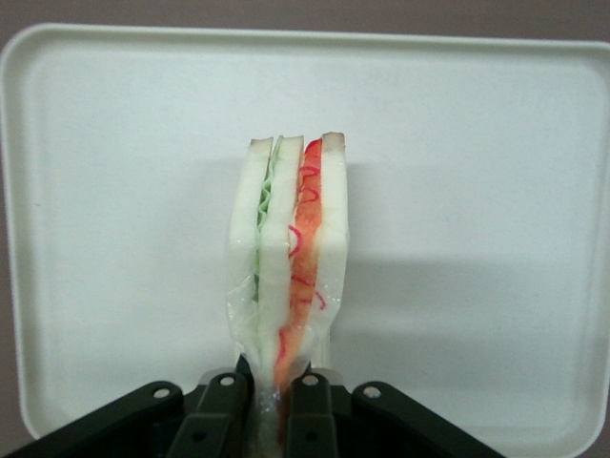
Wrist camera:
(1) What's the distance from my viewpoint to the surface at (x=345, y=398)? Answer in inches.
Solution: 4.5 inches.
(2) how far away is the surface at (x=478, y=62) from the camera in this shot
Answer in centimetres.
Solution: 22.1 centimetres.
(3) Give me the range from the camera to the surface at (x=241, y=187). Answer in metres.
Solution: 0.139 metres.
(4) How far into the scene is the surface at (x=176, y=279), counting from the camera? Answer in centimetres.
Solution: 23.4 centimetres.
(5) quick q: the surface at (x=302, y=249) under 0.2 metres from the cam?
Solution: Yes.
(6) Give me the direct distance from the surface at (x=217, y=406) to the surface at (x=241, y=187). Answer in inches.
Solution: 2.9 inches.
